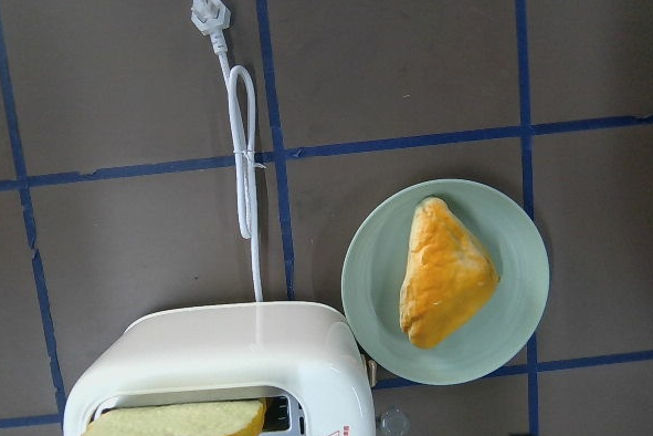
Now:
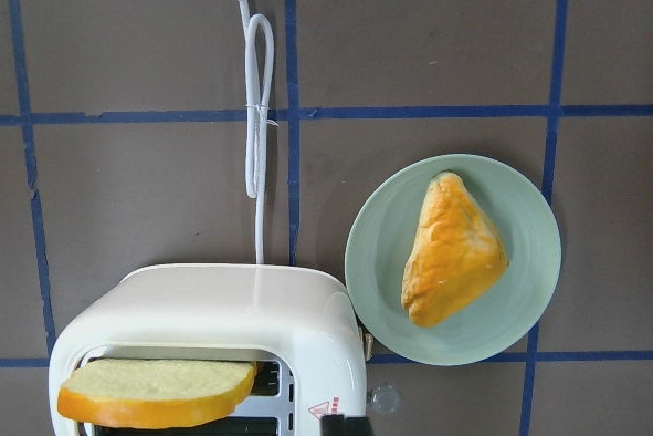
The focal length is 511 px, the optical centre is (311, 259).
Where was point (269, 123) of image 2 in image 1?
[256, 166]
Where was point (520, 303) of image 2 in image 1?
[515, 317]
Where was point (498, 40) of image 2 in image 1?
[466, 70]
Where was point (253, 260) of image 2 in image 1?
[253, 298]
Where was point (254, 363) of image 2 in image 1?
[263, 400]
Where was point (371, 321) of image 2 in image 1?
[373, 347]
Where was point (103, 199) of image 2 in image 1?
[102, 253]
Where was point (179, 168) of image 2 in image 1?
[174, 216]
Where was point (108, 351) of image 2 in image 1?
[120, 401]
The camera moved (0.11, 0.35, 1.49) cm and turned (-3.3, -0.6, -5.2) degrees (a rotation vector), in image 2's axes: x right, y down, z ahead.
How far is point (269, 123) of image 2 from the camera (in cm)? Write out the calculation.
In image 1: (256, 166)
Lens distortion: small
With the camera's turn undone = (256, 166) rotated by (3.3, 0.6, 5.2) degrees = (271, 131)
Shift in y = 131 - 123 = 8 px, too small to triangulate
Depth by eye ≈ 46.9 cm
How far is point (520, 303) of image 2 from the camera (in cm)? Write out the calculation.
In image 1: (515, 317)
Lens distortion: small
With the camera's turn undone = (515, 317) rotated by (3.3, 0.6, 5.2) degrees = (515, 306)
Shift in x = 515 - 520 = -5 px, too small to triangulate
Depth by eye ≈ 49.0 cm
